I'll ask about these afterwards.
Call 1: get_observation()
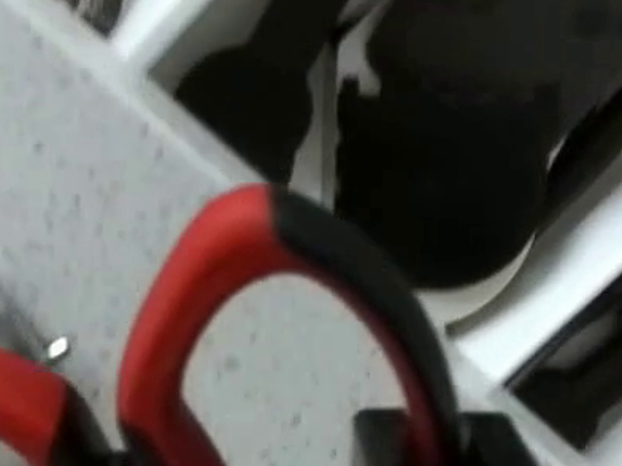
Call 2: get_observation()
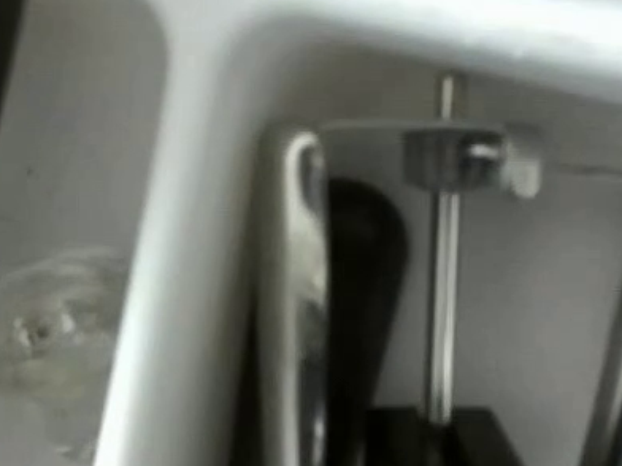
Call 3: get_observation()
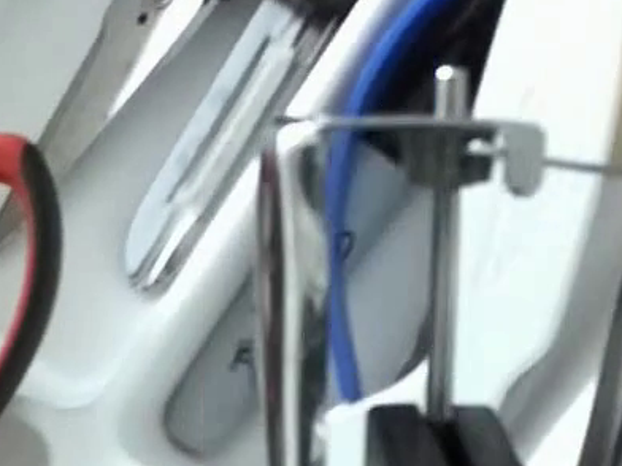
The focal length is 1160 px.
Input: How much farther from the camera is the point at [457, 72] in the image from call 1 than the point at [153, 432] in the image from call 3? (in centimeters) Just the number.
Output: 13.9
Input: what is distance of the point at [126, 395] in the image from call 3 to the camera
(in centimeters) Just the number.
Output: 26.5
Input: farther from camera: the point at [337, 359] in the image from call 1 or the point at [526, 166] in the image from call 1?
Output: point at [526, 166] in the image from call 1
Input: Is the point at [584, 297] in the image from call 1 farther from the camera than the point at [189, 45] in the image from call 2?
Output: Yes
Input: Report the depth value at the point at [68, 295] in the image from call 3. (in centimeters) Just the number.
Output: 29.8
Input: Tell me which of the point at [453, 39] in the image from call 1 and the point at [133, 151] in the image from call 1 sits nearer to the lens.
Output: point at [133, 151] in the image from call 1
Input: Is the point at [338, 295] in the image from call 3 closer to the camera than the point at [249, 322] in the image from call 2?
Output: No
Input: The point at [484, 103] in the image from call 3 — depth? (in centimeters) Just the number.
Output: 26.5
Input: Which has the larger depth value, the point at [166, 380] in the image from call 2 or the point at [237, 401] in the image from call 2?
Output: point at [237, 401] in the image from call 2
